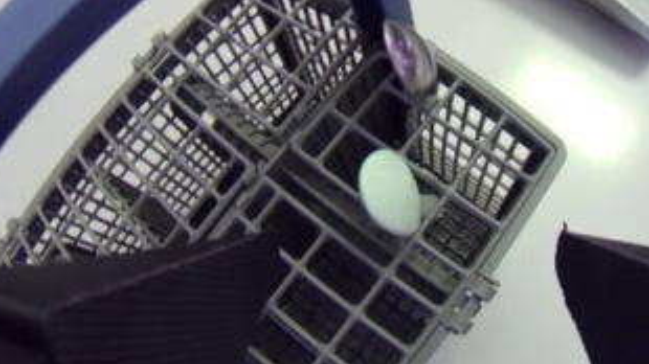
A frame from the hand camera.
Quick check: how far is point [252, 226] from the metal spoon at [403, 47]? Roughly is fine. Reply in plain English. About 7 cm, straight-line.
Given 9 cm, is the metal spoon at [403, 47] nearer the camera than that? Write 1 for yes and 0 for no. 0
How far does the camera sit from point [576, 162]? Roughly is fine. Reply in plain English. About 25 cm from the camera.
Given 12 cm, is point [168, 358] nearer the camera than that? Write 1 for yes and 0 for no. 1
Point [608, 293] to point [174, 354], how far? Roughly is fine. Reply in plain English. ~8 cm
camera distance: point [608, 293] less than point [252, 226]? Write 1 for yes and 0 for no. 1
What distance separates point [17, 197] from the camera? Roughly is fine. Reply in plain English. Approximately 32 cm.
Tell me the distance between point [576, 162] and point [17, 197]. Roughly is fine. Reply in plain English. It's about 40 cm.
